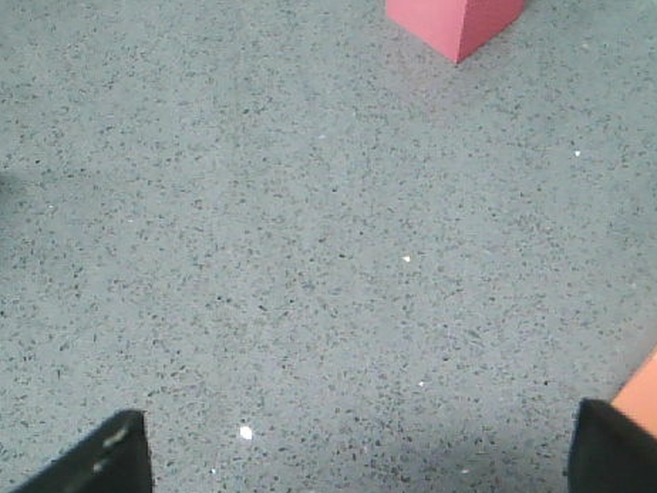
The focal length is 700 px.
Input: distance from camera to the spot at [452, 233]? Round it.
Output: ~15 inches
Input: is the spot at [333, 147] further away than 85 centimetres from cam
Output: No
